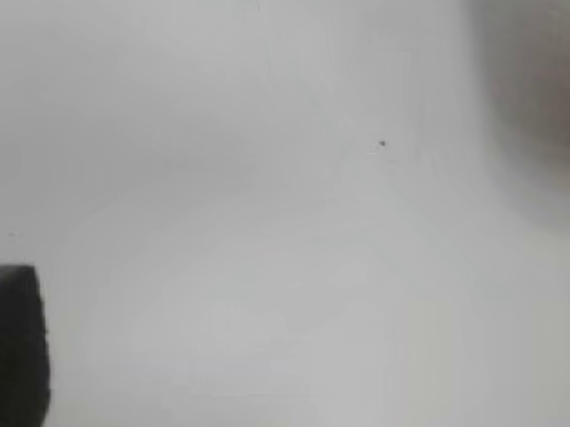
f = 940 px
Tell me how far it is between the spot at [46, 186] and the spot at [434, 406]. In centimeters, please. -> Straight line: 20.0 cm.
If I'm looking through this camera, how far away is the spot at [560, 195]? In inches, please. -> I'd say 17.1 in.
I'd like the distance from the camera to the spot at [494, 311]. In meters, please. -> 0.399 m or so.
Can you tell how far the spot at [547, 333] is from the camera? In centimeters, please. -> Approximately 39.2 cm.
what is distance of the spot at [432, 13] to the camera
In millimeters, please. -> That's 508 mm.
